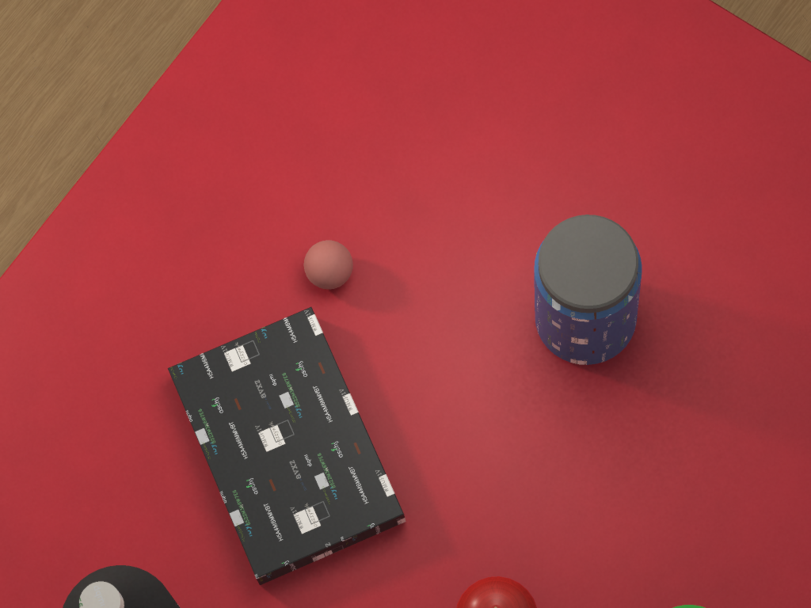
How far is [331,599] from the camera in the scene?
2.063 meters

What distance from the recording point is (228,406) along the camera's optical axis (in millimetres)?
2091

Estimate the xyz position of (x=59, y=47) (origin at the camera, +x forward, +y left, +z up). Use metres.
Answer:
(3.275, 0.462, 0.343)

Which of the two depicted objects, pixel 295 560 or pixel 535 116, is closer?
pixel 295 560

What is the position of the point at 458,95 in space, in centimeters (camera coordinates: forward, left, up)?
(220.1, -4.8, 18.8)

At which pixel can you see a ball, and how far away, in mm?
[328, 264], 2113 mm

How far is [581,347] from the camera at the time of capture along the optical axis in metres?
2.064

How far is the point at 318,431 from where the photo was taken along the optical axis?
6.823ft

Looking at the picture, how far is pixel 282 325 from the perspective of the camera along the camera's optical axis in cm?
211.2

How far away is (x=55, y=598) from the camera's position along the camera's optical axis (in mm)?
2076

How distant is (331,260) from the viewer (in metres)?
2.114

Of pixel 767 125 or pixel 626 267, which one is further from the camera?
pixel 767 125

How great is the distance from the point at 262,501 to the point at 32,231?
47.89 inches

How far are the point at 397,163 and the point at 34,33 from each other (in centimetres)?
122.7

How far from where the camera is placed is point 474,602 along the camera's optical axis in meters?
1.996

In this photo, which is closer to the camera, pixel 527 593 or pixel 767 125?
pixel 527 593

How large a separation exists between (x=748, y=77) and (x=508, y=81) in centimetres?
21.4

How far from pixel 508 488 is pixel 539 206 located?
258mm

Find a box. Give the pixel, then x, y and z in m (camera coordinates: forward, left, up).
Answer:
(286,446), at (2.077, 0.101, -0.121)
